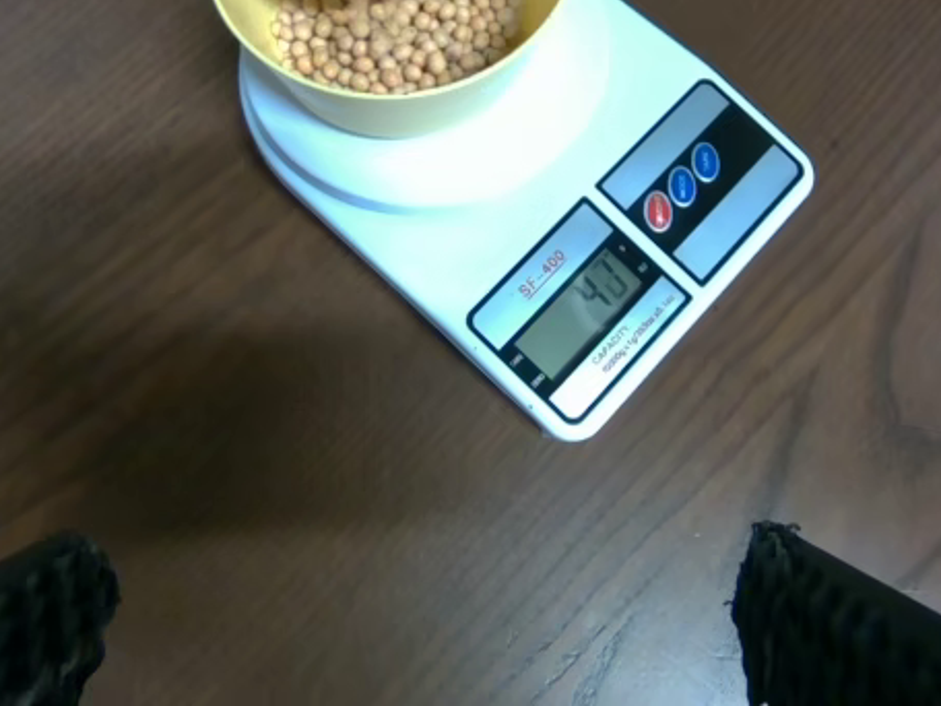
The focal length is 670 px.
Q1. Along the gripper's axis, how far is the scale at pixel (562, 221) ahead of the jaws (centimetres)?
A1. roughly 17.4 cm

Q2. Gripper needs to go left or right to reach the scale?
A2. right

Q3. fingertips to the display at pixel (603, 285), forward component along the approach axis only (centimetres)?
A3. roughly 16.0 cm

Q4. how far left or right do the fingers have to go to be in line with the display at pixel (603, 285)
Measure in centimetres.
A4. right: 6.4 cm

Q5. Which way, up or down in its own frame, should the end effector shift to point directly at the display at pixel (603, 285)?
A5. down

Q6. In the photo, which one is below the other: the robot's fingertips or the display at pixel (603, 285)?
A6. the robot's fingertips

